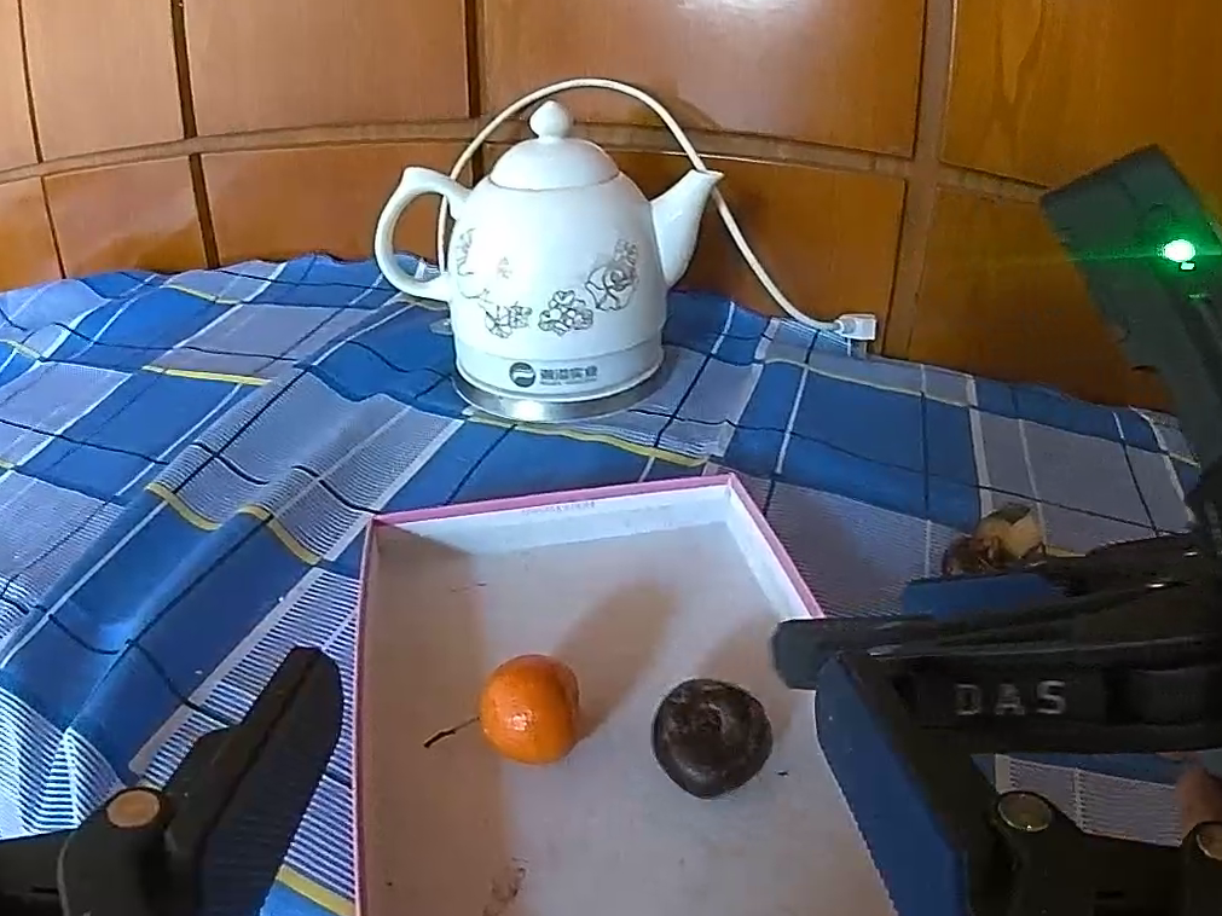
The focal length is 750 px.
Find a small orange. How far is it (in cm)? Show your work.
Position in the image: (525, 711)
Endpoints: (479, 709), (578, 709)
Apparent size = 578 - 479 = 99 px
Real size: about 3.5 cm
Depth = focal length * real size / apparent size = 750 * 3.5 / 99 = 26.5 cm
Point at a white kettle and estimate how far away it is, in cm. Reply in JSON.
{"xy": [559, 268], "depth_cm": 44.1}
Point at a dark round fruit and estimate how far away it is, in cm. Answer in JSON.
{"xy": [706, 732], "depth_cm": 25.3}
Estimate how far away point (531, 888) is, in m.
0.224
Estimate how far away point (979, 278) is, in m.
0.537
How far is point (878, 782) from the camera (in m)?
0.085
